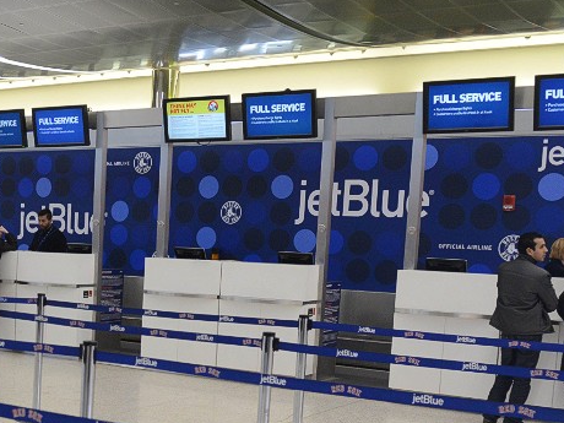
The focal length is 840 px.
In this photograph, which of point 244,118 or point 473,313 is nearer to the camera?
point 473,313

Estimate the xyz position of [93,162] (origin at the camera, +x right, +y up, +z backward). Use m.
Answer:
(-2.70, 0.70, -12.08)

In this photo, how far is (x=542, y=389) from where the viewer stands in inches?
287

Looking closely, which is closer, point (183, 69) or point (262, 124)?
point (262, 124)

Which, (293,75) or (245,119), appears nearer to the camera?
(245,119)

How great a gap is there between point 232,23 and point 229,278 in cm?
712

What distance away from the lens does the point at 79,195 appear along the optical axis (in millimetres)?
12257

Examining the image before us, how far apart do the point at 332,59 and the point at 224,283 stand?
1103 centimetres

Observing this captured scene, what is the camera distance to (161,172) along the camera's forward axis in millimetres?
9767

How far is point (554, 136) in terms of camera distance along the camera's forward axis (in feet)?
30.1

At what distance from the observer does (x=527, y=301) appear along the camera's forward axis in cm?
669

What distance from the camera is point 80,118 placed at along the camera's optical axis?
397 inches

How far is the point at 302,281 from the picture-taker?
27.9 feet

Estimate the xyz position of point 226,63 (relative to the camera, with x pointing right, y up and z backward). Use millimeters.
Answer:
(-1306, 3474, -19682)

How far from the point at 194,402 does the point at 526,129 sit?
15.4ft

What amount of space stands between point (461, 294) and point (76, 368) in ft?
13.8

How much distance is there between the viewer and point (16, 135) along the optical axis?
35.6 feet

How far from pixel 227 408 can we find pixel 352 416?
41.4 inches

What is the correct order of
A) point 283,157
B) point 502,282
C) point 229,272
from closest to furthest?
point 502,282 < point 229,272 < point 283,157

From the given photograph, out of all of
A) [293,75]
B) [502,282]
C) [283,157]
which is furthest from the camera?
[293,75]

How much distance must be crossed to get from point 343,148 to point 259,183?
3.90 feet

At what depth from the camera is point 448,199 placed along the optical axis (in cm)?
979

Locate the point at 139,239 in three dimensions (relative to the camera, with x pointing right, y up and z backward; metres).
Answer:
(-2.00, -0.39, -11.79)
